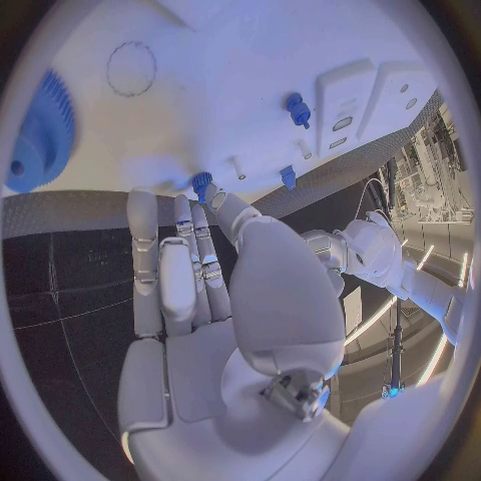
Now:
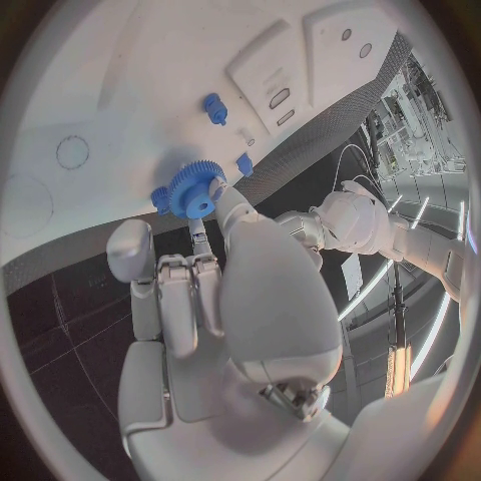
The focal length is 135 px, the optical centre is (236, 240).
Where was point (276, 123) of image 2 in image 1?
[329, 145]
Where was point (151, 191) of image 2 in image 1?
[196, 174]
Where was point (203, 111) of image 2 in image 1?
[284, 110]
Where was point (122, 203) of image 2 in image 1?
[160, 175]
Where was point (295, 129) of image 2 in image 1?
[335, 156]
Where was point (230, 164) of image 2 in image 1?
[273, 173]
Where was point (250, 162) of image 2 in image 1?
[294, 175]
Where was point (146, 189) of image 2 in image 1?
[192, 169]
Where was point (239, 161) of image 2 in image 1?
[284, 172]
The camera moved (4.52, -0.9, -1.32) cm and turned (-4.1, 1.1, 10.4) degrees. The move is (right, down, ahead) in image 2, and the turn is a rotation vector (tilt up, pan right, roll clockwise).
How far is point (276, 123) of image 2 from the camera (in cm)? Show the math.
Match in image 1: (329, 145)
Lens distortion: too large to triangulate
Estimated depth ~ 13.7 cm
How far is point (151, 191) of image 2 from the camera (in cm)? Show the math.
Match in image 1: (196, 174)
Lens distortion: too large to triangulate
Estimated depth ~ 13.6 cm
